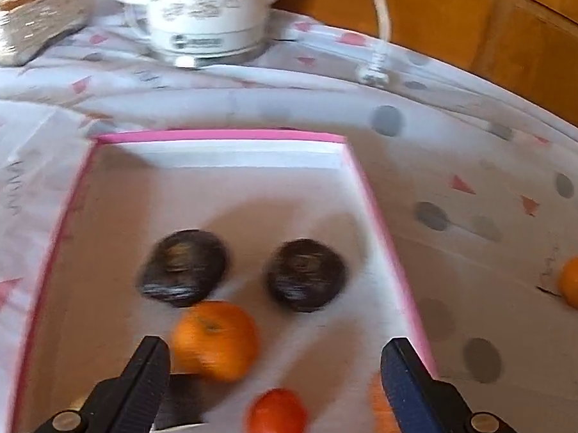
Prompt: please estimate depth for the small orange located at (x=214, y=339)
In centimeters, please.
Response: 16.0

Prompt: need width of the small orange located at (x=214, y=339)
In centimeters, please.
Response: 3.8

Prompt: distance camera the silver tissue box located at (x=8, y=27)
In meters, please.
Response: 0.376

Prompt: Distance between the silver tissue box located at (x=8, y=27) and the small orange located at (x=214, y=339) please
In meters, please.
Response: 0.505

